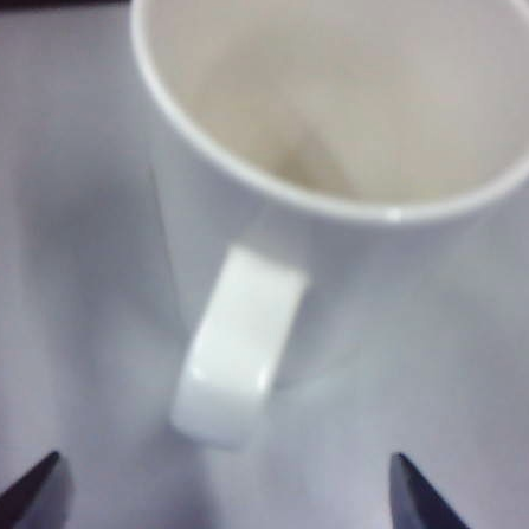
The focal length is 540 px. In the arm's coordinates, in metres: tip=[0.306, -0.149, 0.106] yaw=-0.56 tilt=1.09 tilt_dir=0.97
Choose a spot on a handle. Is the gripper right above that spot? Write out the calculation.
Handle: at (257, 295)
Going straight down, the gripper lands at: (226, 461)
Offset right in the image: about 0.003 m
Offset up in the image: about 0.025 m
Image right, in the arm's axes = (cos(yaw), sin(yaw)) = (cos(-0.56), sin(-0.56)) = (0.847, -0.531)
Image up, in the arm's axes = (-sin(yaw), cos(yaw)) = (0.531, 0.847)
Move = offset right * image right + offset up * image up = 0.003 * (0.847, -0.531) + 0.025 * (0.531, 0.847) = (0.016, 0.020) m
New position = tip + move = (0.306, -0.149) + (0.016, 0.020) = (0.322, -0.129) m
Distance to move = sqrt(0.016^2 + 0.020^2) = 0.026 m
Lined up (within 0.02 m)? 0.026 >= 0.02, so no
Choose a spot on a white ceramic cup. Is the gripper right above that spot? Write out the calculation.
White ceramic cup: at (346, 108)
Going straight down, the gripper lands at: (226, 461)
Offset right in the image: about 0.028 m
Offset up in the image: about 0.099 m
Image right, in the arm's axes = (cos(yaw), sin(yaw)) = (cos(-0.56), sin(-0.56)) = (0.847, -0.531)
Image up, in the arm's axes = (-sin(yaw), cos(yaw)) = (0.531, 0.847)
Move = offset right * image right + offset up * image up = 0.028 * (0.847, -0.531) + 0.099 * (0.531, 0.847) = (0.076, 0.069) m
New position = tip + move = (0.306, -0.149) + (0.076, 0.069) = (0.382, -0.080) m
Distance to move = sqrt(0.076^2 + 0.069^2) = 0.103 m
Lined up (within 0.02 m)? 0.103 >= 0.02, so no
